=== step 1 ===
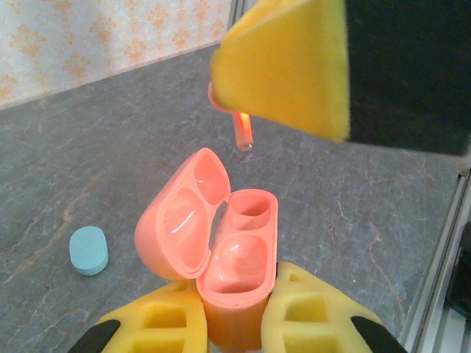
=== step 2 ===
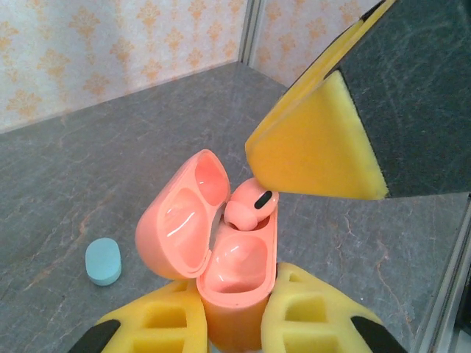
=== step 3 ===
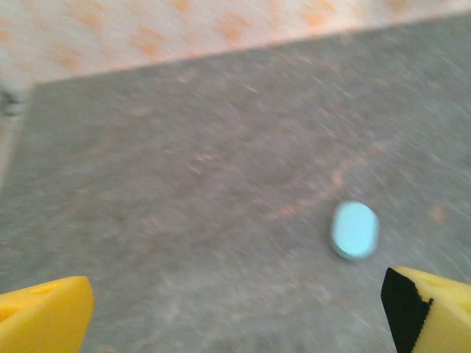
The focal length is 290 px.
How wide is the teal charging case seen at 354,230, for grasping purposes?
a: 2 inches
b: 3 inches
a
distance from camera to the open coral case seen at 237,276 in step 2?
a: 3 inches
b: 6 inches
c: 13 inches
a
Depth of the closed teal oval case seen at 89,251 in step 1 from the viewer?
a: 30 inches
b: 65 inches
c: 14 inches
c
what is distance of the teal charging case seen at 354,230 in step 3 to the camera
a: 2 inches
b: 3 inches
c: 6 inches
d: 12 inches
d
